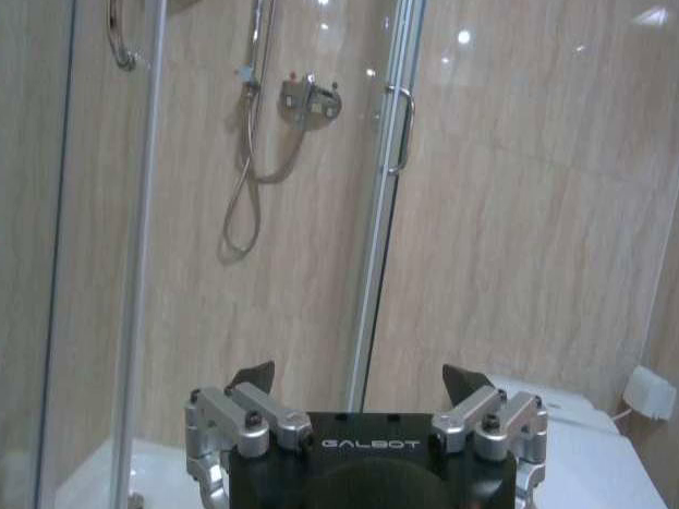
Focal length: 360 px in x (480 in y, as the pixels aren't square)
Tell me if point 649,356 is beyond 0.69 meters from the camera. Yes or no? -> yes
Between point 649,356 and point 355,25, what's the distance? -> Just about 1.46 meters.
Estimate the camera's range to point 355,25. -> Maybe 1.27 meters.
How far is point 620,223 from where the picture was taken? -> Around 1.35 meters.
